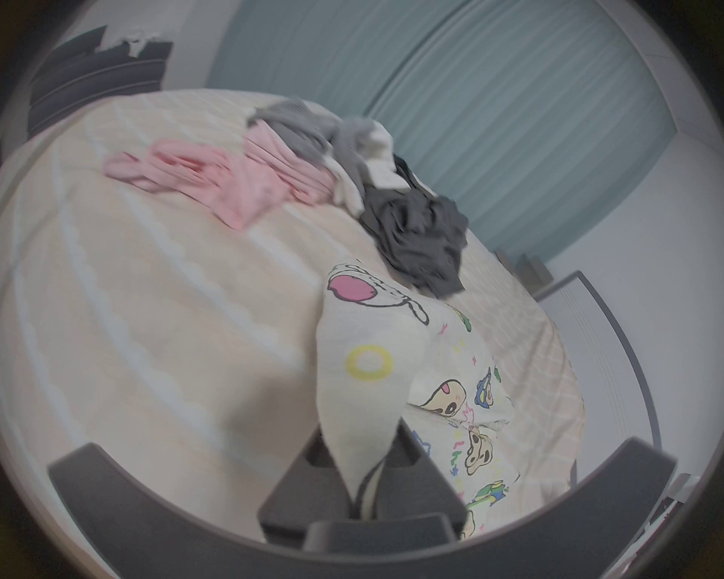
Which of the two, the point at 515,331 or the point at 260,348, is further from the camera?
point at 515,331
Work out which of the point at 312,149 and the point at 509,221 is closer to the camera.
point at 312,149
Estimate the distance between the camera and the point at 245,446. Measure in mm. Leave out the unit.
94
Camera-to-point at 266,385 range in mm? Leave out the unit.
125
In the actual world, the point at 260,348 is how far from the point at 273,231 in mm? Leave out the unit.
131
Report the depth value at the point at 273,231. Measure in mm. Leave out the unit.
204
Estimate the real-world distance between the point at 509,221 and the point at 245,446. Measure in mm. Leave out the unit.
1727
